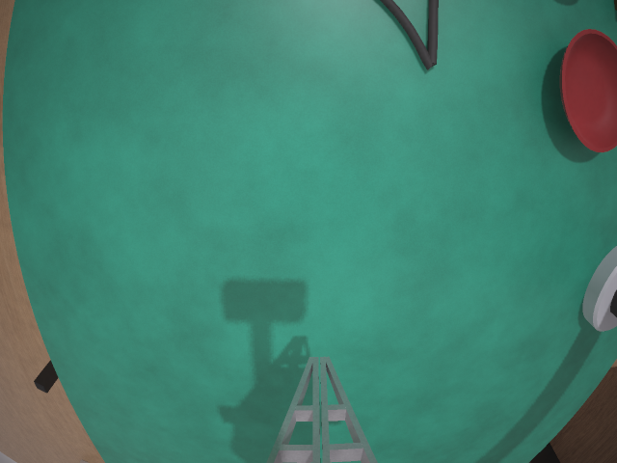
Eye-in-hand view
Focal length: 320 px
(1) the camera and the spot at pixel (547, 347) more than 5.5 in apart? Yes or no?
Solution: Yes.
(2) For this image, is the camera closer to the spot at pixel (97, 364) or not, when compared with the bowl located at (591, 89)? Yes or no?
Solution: No.
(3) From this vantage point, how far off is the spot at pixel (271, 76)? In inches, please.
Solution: 6.2 in.
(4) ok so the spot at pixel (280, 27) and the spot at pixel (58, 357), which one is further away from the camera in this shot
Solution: The spot at pixel (58, 357).
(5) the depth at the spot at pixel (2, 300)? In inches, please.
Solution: 42.4 in.
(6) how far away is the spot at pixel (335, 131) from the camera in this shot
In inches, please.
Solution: 6.6 in.
